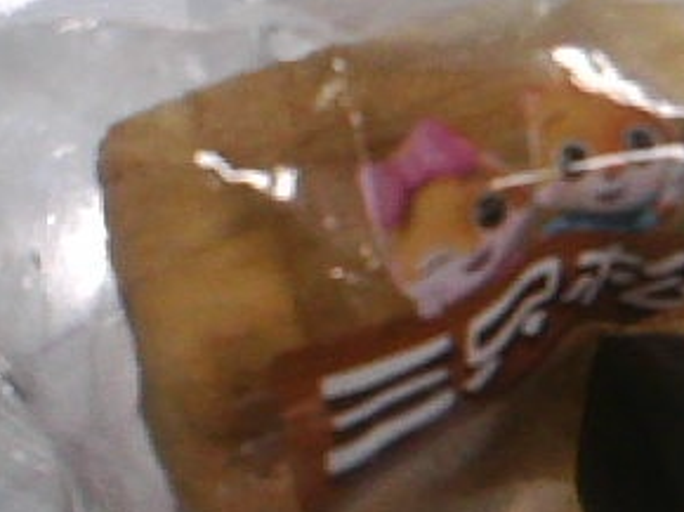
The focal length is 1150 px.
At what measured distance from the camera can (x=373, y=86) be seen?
11.2cm

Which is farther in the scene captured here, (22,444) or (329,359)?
(22,444)

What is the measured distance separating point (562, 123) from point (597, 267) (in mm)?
13

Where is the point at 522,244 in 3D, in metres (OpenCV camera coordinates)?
(0.016, -0.001, 0.101)

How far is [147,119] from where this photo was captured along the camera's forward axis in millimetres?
114

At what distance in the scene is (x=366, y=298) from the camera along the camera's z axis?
99 mm

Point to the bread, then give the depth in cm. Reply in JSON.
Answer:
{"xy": [487, 402], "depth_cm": 10.6}

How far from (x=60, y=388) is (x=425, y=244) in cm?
4.6

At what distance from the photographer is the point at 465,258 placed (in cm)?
10.0

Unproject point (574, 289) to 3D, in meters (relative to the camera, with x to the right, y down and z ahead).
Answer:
(0.021, 0.003, 0.106)

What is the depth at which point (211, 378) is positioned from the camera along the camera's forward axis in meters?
0.10

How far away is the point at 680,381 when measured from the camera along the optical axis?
0.334 ft

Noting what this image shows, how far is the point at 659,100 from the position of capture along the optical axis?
11.4 cm

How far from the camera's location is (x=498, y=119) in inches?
4.23

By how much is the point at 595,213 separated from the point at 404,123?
19 millimetres

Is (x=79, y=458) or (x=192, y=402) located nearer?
(x=192, y=402)

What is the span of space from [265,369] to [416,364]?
0.043 feet
